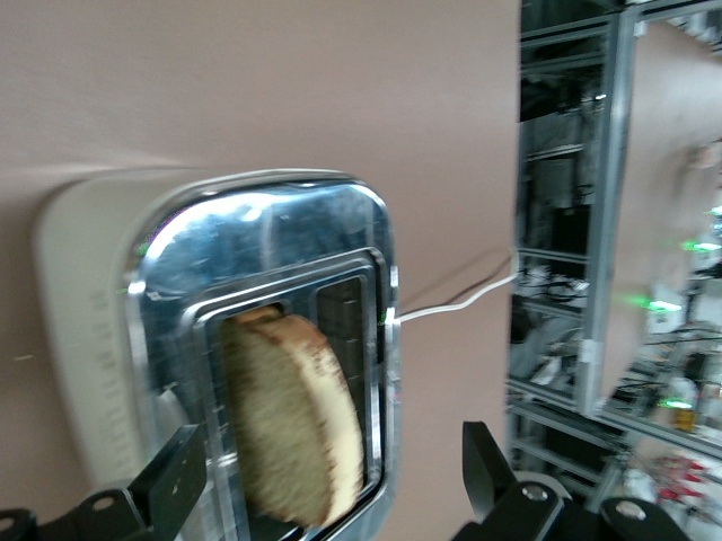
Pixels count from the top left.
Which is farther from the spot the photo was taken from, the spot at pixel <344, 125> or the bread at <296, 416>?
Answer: The spot at pixel <344, 125> is further away.
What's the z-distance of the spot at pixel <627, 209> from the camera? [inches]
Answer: Approximately 50.3 in.
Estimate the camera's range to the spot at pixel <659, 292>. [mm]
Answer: Depth: 1794 mm.
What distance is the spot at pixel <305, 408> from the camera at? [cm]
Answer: Around 18.2 cm.
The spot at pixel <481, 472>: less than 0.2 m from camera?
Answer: Yes.
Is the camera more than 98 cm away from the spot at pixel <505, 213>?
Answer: No.
